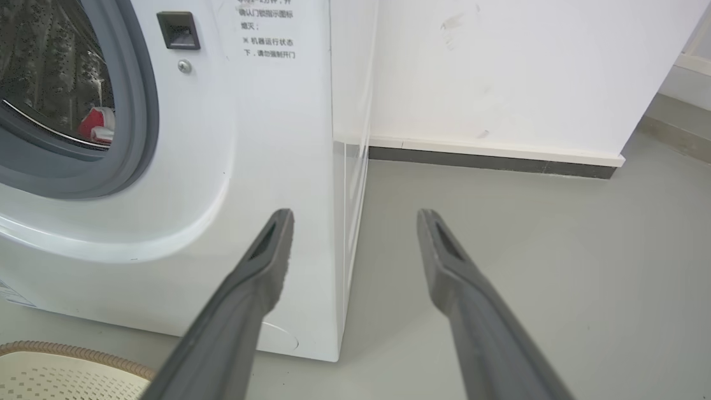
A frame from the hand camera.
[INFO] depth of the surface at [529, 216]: 76 cm
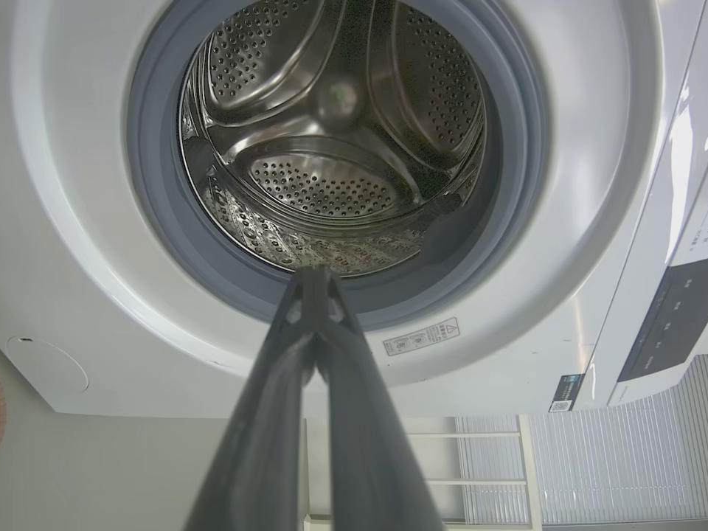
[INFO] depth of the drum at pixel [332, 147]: 67 cm
